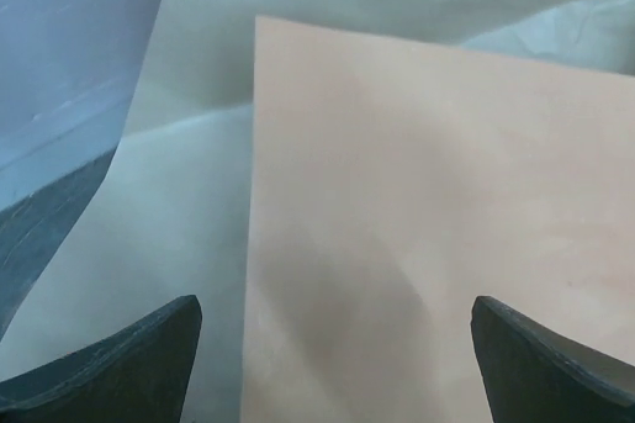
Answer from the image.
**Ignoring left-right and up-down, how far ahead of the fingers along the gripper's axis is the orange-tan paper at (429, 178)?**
6.7cm

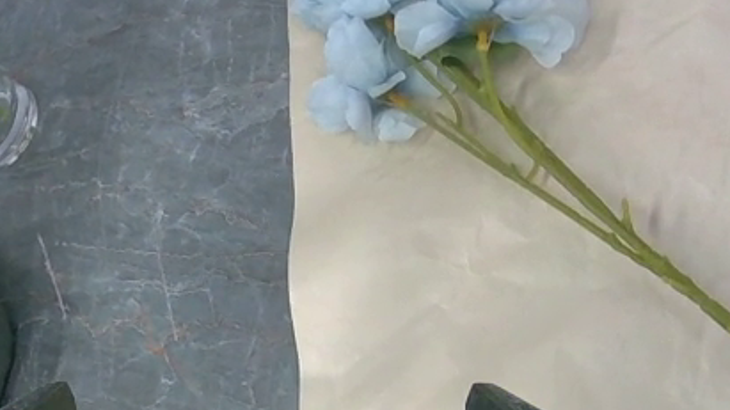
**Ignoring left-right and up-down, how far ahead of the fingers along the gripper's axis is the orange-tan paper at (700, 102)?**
16.4cm

